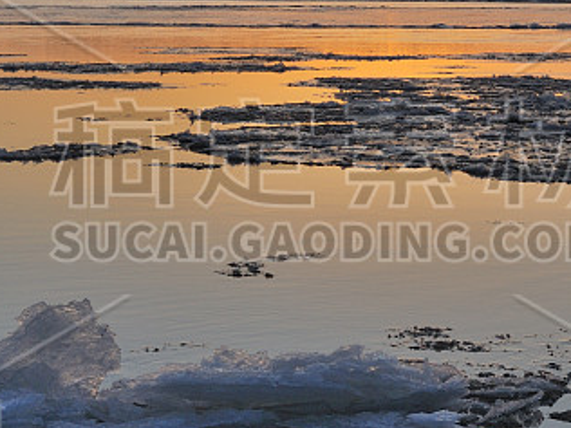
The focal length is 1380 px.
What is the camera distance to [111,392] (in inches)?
205

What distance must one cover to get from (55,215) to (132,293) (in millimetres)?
2105

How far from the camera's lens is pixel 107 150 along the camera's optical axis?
12161mm

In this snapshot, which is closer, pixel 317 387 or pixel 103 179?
pixel 317 387

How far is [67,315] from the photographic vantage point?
5347 millimetres

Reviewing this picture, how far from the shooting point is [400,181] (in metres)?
10.7

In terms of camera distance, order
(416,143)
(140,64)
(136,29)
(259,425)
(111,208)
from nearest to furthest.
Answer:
1. (259,425)
2. (111,208)
3. (416,143)
4. (140,64)
5. (136,29)

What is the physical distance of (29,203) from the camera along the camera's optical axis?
953 cm

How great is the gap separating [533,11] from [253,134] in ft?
113

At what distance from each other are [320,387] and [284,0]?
52.9 metres

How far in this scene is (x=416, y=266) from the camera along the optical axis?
7.85 m

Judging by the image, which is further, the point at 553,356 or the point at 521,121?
the point at 521,121

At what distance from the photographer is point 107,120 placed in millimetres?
14590

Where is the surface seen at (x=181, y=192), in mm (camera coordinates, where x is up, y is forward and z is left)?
(160, 10147, 761)

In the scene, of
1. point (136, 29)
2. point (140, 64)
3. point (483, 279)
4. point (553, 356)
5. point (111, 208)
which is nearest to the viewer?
point (553, 356)

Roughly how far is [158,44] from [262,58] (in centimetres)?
438

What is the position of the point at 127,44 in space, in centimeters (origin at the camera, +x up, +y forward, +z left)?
(330, 2682, 307)

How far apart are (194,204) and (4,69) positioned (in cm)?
1174

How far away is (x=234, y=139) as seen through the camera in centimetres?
1283

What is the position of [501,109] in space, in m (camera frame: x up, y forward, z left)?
(1.18, 15.47, -2.43)

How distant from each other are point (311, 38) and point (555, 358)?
24.6 metres

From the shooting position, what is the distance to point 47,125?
13.9m

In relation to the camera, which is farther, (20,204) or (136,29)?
(136,29)
